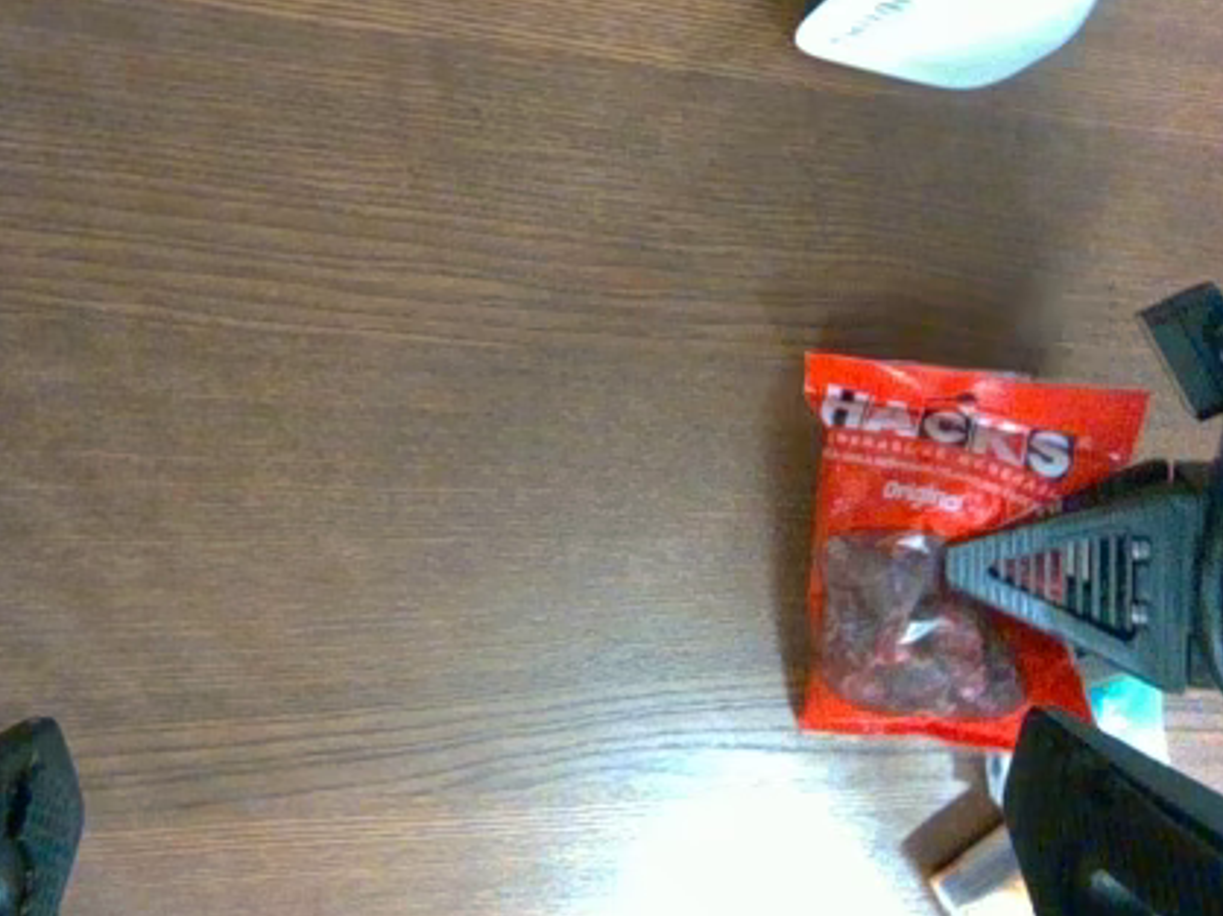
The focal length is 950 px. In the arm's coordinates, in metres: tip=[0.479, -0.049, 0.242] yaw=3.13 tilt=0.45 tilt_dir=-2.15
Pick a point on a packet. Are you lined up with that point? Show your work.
Packet: at (961, 449)
Spot straight below the gripper: (371, 467)
Gap right in the picture ≈ 0.219 m
Gap up in the picture ≈ 0.008 m
Picture right, in the arm's axes = (cos(yaw), sin(yaw)) = (cos(3.13), sin(3.13)) = (-1.000, 0.012)
Picture up, in the arm's axes = (-sin(yaw), cos(yaw)) = (-0.012, -1.000)
Move = gap right × picture right + gap up × picture up = 0.219 × (-1.000, 0.012) + 0.008 × (-0.012, -1.000) = (-0.219, -0.005) m
New position = tip + move = (0.479, -0.049) + (-0.219, -0.005) = (0.260, -0.054) m
Length of the move = √((-0.219)² + (-0.005)²) = 0.219 m
Lined up (within 0.02 m)? 0.219 ≥ 0.02, so no
